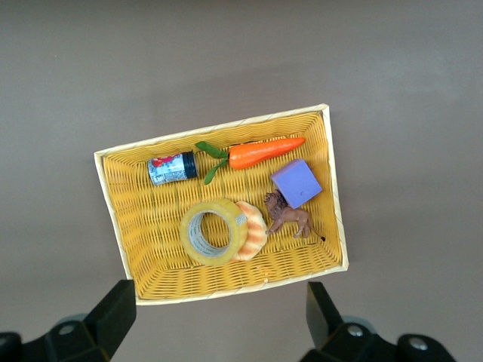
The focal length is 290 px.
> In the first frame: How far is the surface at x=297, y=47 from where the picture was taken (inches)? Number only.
20.5
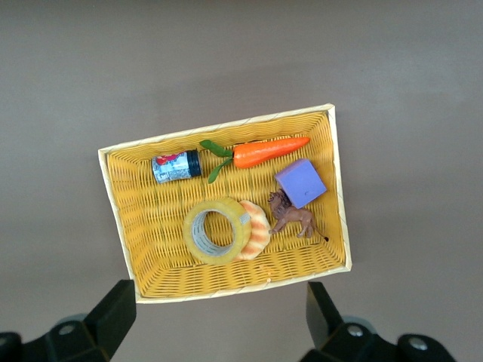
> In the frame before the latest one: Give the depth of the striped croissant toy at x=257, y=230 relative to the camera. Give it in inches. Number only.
20.7
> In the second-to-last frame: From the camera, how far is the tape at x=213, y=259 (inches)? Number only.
19.6
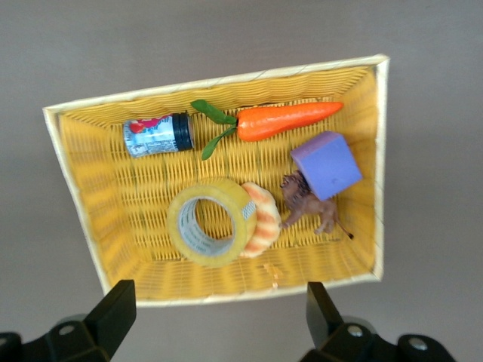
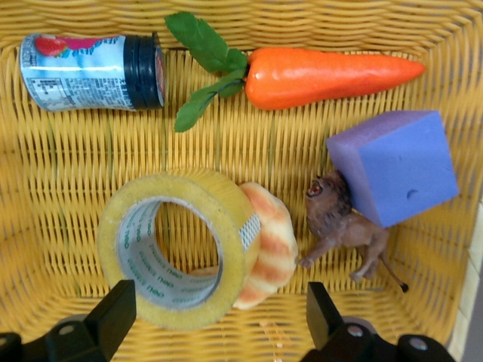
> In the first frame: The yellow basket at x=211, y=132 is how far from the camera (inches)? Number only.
18.8
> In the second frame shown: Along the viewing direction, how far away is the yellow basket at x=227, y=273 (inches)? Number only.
21.4
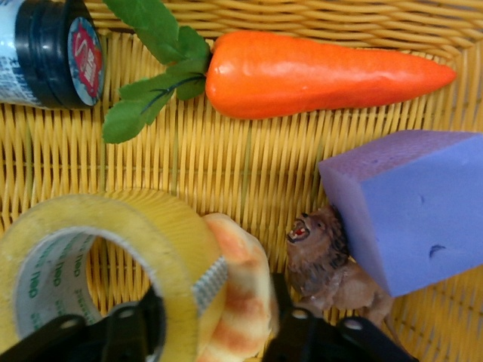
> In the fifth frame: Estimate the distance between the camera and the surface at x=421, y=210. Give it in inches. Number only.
5.2
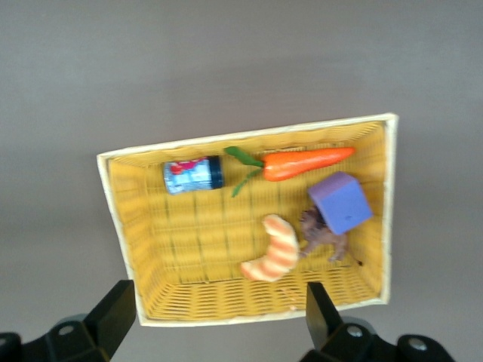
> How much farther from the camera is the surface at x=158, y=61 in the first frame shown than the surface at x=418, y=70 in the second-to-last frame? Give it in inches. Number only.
14.4
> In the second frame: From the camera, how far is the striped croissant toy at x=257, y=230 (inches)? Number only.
20.6
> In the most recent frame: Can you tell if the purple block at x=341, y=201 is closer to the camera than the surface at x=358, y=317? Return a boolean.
true
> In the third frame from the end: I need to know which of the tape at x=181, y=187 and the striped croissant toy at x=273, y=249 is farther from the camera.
striped croissant toy
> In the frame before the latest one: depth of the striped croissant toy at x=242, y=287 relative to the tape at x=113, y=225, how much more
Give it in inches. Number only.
1.7
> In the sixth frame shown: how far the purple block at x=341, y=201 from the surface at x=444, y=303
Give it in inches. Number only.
12.6
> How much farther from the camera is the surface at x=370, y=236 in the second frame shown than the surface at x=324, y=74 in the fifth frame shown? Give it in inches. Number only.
16.4
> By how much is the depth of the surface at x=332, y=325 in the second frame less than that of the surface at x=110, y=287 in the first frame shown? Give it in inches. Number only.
18.0
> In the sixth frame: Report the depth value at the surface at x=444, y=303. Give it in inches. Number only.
20.5
